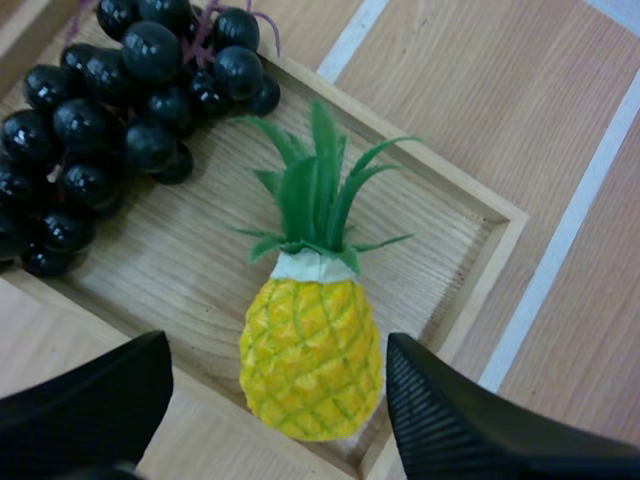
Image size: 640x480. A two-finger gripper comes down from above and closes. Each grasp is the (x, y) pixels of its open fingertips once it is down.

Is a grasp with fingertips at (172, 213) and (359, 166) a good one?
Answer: No

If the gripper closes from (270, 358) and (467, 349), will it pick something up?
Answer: No

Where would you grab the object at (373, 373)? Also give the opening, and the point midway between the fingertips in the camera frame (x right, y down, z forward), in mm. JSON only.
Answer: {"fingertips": [[228, 294], [387, 299]], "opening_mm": 69, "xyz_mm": [-7, 23, 168]}

